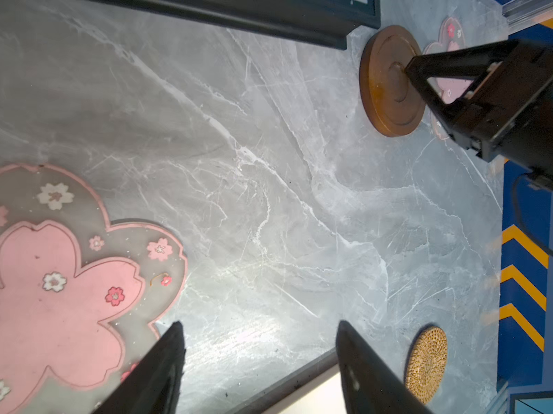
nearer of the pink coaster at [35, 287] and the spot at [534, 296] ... The pink coaster at [35, 287]
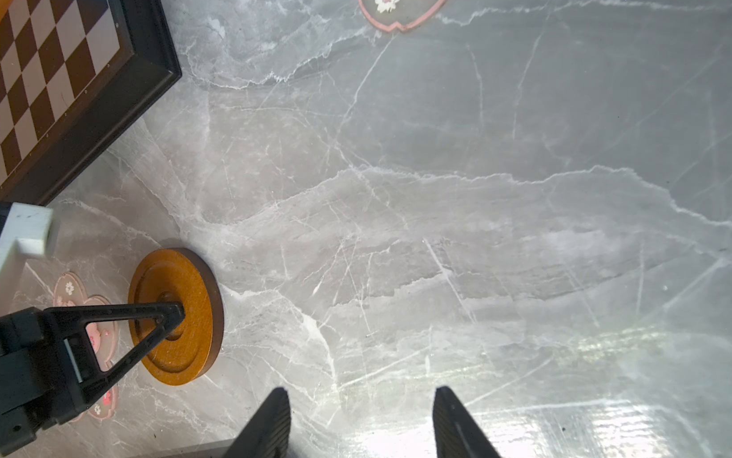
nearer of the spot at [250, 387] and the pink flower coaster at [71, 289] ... The spot at [250, 387]
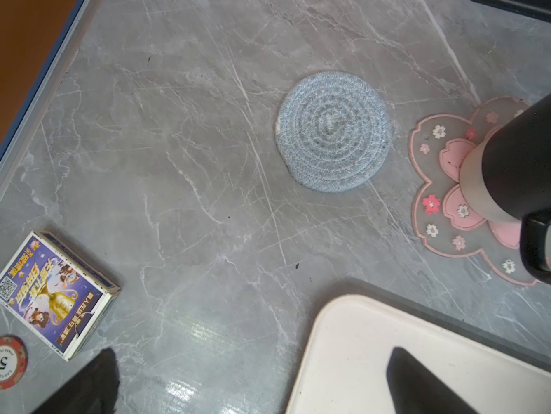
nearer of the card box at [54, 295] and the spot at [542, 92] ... The card box at [54, 295]
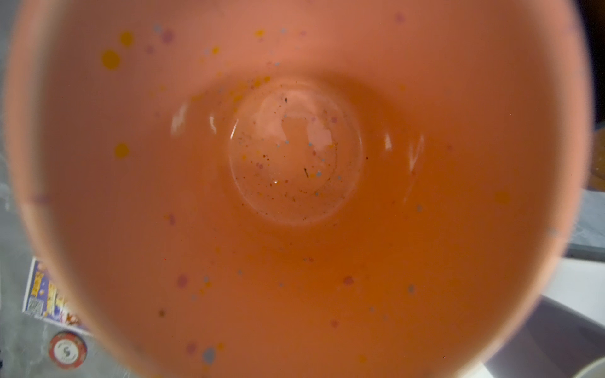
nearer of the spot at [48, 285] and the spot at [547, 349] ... The spot at [547, 349]
